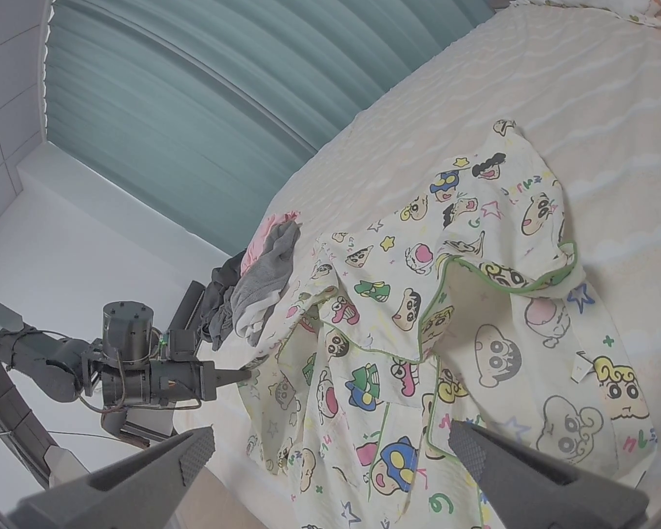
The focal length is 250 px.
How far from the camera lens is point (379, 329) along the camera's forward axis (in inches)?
10.58

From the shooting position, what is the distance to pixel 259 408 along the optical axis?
0.301m

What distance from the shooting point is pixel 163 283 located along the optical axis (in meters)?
2.454

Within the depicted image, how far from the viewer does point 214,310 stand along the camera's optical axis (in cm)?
82.5

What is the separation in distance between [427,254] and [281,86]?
5.089 ft

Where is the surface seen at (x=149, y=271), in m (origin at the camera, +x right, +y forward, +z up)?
(-1.967, 2.396, -0.024)

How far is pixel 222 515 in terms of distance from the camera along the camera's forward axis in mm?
262

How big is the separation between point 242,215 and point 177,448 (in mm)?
2417

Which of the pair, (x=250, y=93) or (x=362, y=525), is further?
(x=250, y=93)

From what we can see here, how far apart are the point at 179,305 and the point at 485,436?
2682mm

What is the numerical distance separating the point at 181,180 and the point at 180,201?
26.7 centimetres

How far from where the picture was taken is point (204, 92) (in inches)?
55.70

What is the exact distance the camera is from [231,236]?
2.537m

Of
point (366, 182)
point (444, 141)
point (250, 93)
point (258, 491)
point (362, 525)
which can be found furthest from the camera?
point (250, 93)

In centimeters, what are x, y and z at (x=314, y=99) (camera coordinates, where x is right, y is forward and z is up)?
(-9.2, 139.9, 99.1)

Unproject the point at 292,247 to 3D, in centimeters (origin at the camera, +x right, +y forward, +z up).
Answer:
(-10.4, 70.0, 4.8)

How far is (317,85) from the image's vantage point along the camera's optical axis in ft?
4.352

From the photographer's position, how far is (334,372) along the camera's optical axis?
0.905 ft

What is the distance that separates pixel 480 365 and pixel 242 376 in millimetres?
284

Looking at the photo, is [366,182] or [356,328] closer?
[356,328]

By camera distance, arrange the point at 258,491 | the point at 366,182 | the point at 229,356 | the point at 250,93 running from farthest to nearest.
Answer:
the point at 250,93
the point at 229,356
the point at 366,182
the point at 258,491

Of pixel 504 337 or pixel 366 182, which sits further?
pixel 366 182

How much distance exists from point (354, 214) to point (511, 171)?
0.310m
